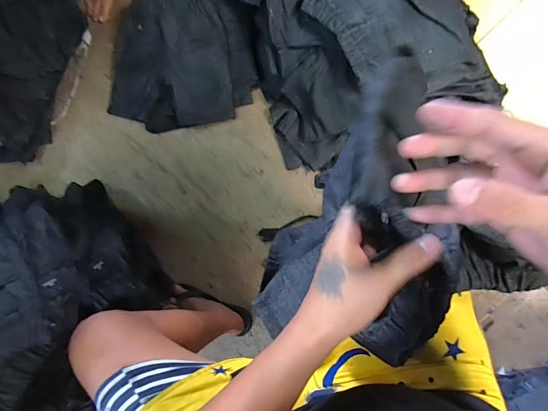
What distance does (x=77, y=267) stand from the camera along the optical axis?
65.6 cm

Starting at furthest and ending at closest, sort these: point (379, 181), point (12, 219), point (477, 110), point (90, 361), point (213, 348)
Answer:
1. point (213, 348)
2. point (12, 219)
3. point (90, 361)
4. point (379, 181)
5. point (477, 110)

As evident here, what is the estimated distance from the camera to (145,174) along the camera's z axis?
1159 millimetres

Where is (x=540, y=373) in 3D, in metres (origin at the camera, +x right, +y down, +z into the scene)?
(0.704, 0.444, 0.880)

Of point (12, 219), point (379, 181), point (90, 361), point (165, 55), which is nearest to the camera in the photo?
point (379, 181)

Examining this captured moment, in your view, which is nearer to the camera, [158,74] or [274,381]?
[274,381]

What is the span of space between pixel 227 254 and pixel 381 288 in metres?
0.85

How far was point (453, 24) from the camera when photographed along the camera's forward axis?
0.94 meters

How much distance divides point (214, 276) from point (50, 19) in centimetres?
91.9

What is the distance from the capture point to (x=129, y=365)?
1.682ft

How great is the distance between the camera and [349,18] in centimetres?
92.9

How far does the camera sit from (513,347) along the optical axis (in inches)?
36.58

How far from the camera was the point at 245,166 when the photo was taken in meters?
1.12

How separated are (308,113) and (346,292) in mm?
846

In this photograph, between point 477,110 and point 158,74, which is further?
point 158,74

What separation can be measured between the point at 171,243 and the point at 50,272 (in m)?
0.52

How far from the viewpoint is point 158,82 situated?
115.7 cm

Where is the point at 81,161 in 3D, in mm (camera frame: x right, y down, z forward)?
(-642, -143, 1180)

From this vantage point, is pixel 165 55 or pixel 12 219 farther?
pixel 165 55

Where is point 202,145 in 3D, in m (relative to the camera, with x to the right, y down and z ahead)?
(-0.232, -0.195, 1.155)

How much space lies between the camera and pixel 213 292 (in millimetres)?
1102

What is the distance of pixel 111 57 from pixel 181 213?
24.36 inches

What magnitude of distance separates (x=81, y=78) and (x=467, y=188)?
53.65 inches
